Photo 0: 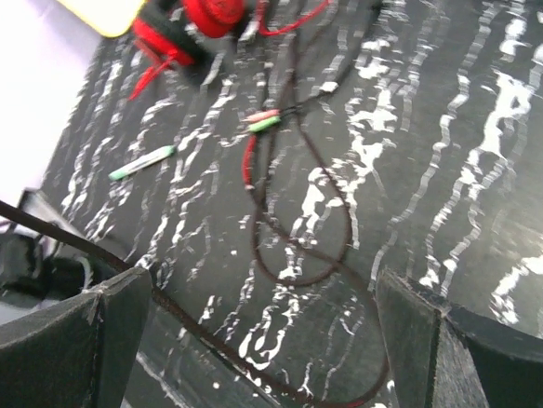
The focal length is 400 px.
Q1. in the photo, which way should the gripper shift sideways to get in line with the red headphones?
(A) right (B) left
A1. B

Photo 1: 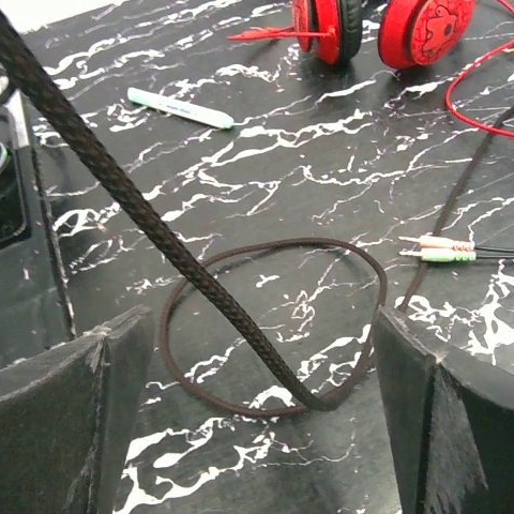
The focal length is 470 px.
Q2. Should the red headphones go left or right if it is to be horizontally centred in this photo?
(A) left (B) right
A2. A

